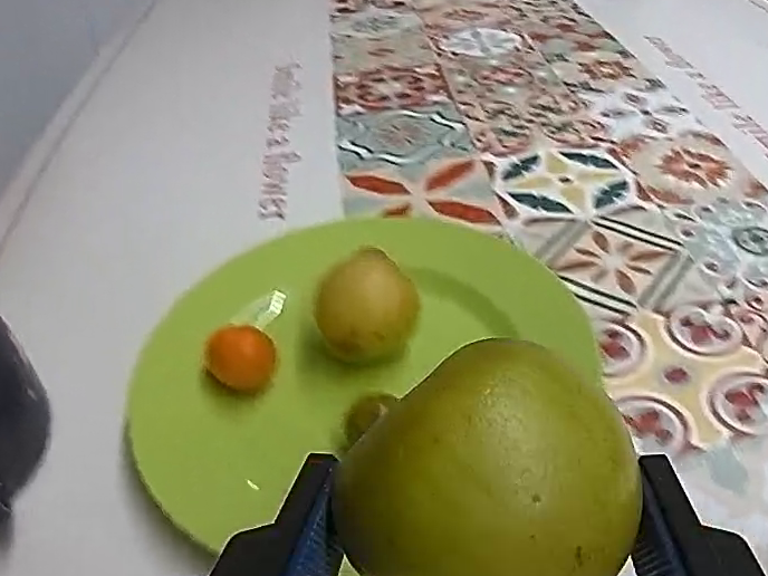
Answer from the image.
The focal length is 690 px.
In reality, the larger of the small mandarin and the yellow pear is the yellow pear.
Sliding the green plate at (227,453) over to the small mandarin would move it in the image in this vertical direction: up.
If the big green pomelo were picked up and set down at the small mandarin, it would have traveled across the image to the left.
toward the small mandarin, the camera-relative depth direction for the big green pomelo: farther
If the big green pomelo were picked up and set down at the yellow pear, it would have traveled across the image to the left.
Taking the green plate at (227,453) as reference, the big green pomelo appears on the right side in the photo.
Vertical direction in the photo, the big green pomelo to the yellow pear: up.
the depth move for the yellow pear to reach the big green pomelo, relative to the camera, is closer
